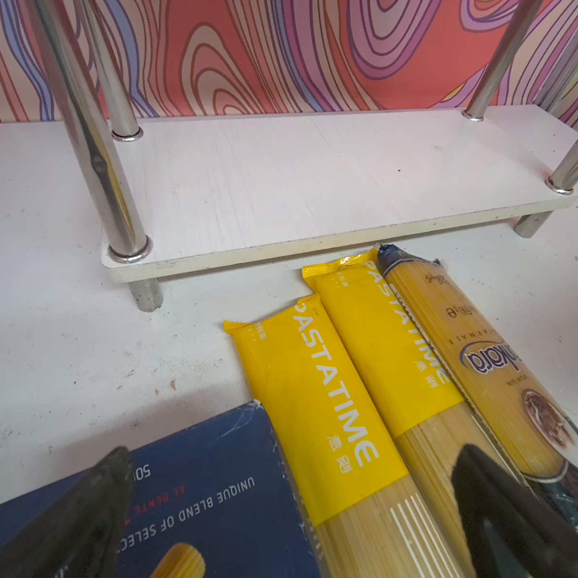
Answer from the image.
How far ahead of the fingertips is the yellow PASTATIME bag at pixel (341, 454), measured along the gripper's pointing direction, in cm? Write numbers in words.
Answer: eight centimetres
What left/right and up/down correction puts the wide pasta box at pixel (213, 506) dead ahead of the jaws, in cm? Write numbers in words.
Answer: four centimetres to the left; seven centimetres down
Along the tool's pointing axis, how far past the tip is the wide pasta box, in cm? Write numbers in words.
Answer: three centimetres
